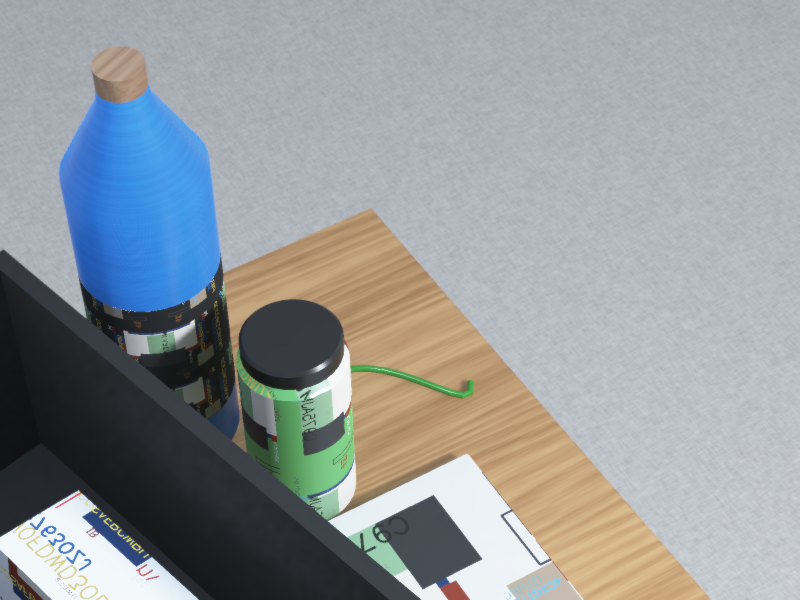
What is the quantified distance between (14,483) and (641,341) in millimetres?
1438

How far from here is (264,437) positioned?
1196mm

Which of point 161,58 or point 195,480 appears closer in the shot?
point 195,480

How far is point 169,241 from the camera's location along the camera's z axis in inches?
44.96

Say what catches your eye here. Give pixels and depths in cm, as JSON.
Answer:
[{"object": "bottle", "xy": [150, 237], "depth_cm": 113.4}]

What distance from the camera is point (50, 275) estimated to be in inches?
106.30

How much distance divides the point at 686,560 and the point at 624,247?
20.73 inches

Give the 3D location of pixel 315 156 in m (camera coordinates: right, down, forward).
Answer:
(-0.123, -0.208, 2.854)

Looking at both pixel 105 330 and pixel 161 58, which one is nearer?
pixel 105 330

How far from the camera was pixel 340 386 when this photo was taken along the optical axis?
1.18 metres

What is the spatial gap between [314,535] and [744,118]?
1969mm

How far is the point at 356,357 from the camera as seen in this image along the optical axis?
1.36 meters

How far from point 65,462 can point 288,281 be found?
21.8 centimetres

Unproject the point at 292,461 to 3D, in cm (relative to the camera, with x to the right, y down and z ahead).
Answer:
(-6.6, 9.9, 120.4)

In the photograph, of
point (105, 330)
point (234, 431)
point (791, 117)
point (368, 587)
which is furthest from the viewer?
point (791, 117)

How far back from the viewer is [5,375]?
124.1cm

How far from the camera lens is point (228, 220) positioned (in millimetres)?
2767

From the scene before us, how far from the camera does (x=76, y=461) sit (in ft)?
4.17
